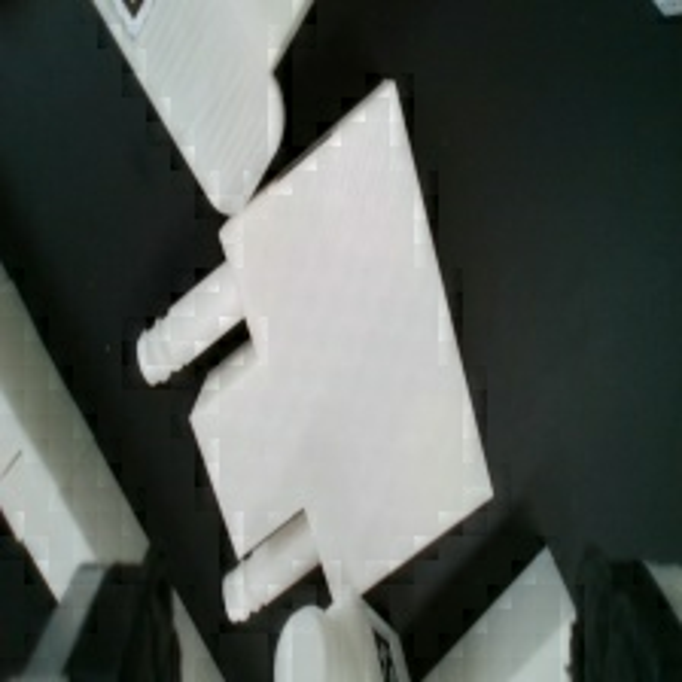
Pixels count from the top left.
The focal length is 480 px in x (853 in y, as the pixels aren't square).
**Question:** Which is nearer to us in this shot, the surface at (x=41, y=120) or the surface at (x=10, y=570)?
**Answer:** surface at (x=41, y=120)

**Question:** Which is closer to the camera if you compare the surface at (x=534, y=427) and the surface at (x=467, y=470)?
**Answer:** surface at (x=467, y=470)

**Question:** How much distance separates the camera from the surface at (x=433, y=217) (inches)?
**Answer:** 8.2

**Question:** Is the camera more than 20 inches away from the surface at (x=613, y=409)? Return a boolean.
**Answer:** False

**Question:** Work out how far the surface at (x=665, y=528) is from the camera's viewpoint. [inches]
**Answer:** 9.3

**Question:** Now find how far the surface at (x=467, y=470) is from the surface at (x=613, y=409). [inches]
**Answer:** 3.3

